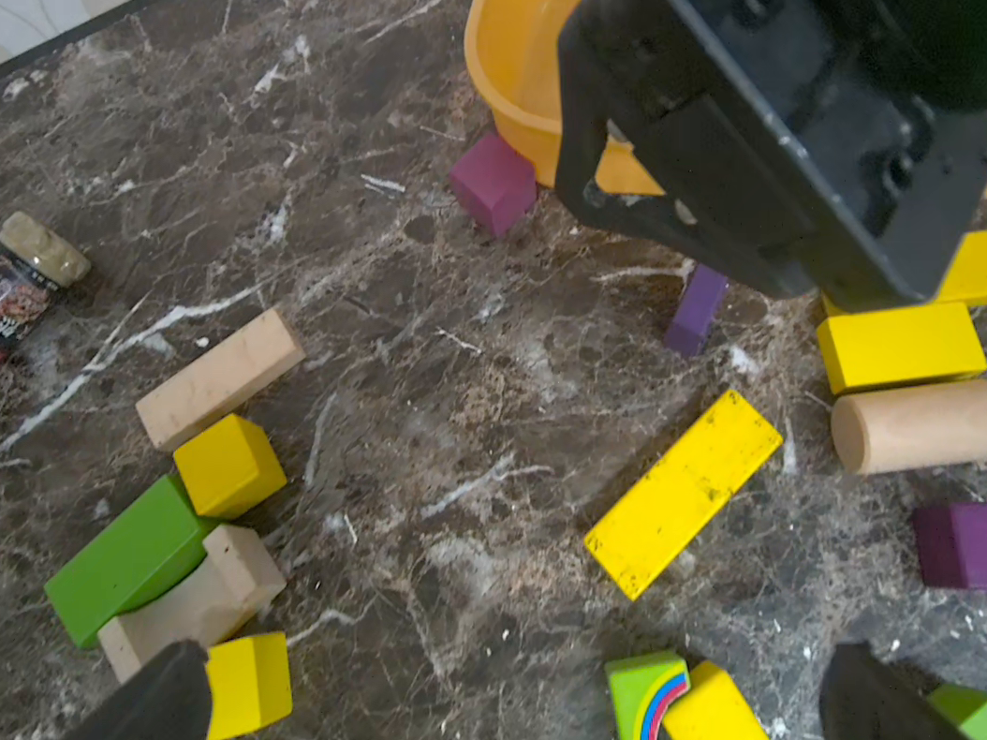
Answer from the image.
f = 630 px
Prompt: which way to nudge the arm for the magenta cube located at (974, 539), left or right
Response: Right

Prompt: gripper pushed 30 centimetres where it points... still short of the magenta cube located at (974, 539)? (Y/N)
Response: N

